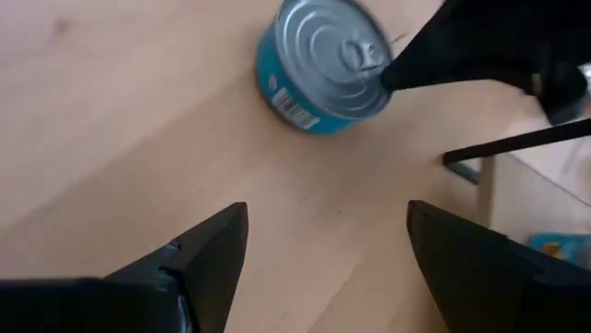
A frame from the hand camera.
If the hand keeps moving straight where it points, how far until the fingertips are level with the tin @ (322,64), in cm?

8.7

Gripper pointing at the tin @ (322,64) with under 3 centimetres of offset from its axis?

no

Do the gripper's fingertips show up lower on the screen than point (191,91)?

yes

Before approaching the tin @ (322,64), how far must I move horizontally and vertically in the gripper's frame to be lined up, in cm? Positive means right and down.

(0.5, -5.0)

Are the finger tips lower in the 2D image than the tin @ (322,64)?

yes

